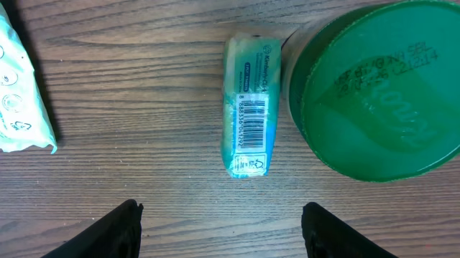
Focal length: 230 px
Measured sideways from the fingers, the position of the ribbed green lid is 5.2 centimetres right.
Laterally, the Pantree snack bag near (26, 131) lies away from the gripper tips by 15.1 centimetres left.
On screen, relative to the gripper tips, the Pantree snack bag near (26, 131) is higher.
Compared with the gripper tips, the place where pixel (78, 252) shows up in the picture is lower.
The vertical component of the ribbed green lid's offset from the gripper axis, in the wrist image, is 4.9 centimetres up.
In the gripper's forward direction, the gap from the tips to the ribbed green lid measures 0.9 centimetres.
